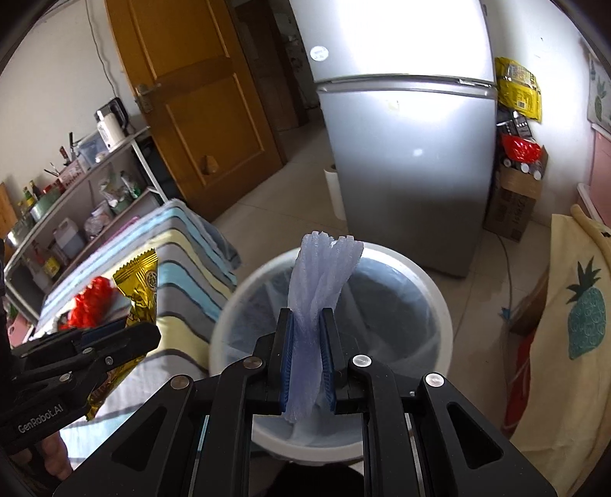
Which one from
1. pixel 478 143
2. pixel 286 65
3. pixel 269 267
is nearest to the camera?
pixel 269 267

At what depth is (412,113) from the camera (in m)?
0.443

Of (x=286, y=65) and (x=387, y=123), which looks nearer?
(x=387, y=123)

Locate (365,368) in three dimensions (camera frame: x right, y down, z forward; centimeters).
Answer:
(2.1, 4.1, 7.3)

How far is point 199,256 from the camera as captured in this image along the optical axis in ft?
1.400

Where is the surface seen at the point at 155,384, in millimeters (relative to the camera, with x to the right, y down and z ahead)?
(-136, 121, 157)

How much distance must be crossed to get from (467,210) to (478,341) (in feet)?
1.249

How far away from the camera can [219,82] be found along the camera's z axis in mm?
1125

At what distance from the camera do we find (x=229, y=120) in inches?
50.65

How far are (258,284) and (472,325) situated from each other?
66.0 centimetres

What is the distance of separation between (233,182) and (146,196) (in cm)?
58.0

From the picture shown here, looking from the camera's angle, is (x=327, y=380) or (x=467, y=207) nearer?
(x=327, y=380)

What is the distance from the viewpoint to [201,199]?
1.320m

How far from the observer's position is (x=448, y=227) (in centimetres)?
58.6

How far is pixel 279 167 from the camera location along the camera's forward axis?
1.722 metres

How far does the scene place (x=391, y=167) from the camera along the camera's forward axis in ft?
1.929

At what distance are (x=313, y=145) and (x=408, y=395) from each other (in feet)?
7.075

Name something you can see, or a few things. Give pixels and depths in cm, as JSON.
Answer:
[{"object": "silver refrigerator", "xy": [401, 133], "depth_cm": 49.6}, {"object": "brown wooden door", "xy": [197, 94], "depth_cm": 105.9}, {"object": "white trash bin", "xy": [395, 305], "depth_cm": 28.4}]
